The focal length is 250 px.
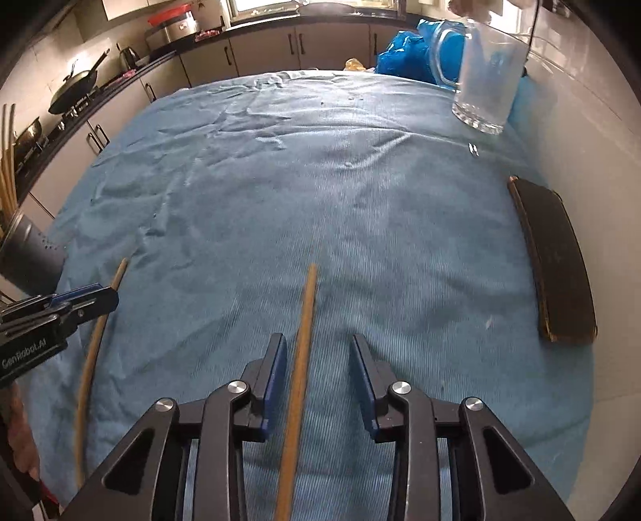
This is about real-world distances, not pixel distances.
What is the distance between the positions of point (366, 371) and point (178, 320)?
12.0 centimetres

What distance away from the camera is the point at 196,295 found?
5.78 inches

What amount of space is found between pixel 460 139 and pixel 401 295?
20.7 cm

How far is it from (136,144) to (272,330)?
1.206ft

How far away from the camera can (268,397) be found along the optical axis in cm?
7.7

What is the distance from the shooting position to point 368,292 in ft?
0.46

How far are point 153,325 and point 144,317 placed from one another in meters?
0.01

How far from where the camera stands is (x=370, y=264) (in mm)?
148

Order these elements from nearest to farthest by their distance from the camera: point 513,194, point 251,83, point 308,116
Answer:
point 513,194 < point 308,116 < point 251,83

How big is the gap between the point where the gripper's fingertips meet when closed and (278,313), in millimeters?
29

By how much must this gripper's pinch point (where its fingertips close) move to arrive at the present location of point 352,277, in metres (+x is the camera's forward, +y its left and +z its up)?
(0.016, -0.021, 0.036)

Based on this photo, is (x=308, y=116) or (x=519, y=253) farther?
(x=308, y=116)

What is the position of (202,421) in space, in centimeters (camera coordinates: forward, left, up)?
(6.1, 3.5, -4.5)

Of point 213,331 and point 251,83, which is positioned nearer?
point 213,331

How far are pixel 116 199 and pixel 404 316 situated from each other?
313mm

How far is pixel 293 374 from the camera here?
122 mm

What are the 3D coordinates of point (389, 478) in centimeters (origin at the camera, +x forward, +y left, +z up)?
(9.3, -3.9, -10.6)

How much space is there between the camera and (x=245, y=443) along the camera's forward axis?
0.349 feet

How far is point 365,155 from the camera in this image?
19.3 cm

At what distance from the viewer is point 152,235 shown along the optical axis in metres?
0.17

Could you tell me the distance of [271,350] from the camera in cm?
10.5

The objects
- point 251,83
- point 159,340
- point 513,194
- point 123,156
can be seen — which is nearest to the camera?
point 159,340

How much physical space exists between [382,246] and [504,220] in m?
0.12

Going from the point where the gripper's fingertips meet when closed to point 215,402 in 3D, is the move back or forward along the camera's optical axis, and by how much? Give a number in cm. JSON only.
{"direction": "back", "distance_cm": 6.0}

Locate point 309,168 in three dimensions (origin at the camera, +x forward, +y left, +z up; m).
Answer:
(0.189, 0.005, 0.089)

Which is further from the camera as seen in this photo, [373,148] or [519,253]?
[373,148]

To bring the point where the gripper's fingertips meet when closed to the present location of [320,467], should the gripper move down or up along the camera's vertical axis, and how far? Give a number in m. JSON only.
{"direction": "down", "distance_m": 0.062}
